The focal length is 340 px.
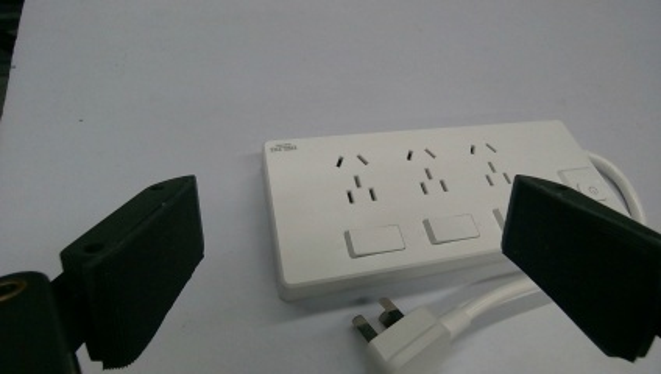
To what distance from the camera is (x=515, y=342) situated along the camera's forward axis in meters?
0.179

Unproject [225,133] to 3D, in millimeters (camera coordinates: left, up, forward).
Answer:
(70, 36, 223)

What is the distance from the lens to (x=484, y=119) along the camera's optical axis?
0.267m

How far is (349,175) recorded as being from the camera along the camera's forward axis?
7.48 inches

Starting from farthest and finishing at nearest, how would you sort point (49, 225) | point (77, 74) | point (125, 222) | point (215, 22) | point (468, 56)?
point (468, 56)
point (215, 22)
point (77, 74)
point (49, 225)
point (125, 222)

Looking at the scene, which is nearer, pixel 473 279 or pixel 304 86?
pixel 473 279

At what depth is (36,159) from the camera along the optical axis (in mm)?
193

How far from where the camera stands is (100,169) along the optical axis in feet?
0.643

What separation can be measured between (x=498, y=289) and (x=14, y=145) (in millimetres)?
280

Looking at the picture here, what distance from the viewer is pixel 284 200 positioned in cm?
17.6

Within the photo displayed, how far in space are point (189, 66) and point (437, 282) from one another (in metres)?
0.227

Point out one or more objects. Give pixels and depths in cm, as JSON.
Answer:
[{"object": "plug", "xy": [398, 334], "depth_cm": 14.2}]

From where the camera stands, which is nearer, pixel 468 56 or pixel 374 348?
pixel 374 348

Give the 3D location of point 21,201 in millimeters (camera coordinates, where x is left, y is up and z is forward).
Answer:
(165, -8, 179)

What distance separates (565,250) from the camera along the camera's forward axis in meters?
0.081

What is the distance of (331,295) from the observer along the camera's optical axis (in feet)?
0.583

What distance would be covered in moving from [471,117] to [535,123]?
46 millimetres

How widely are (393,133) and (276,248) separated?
0.338 feet
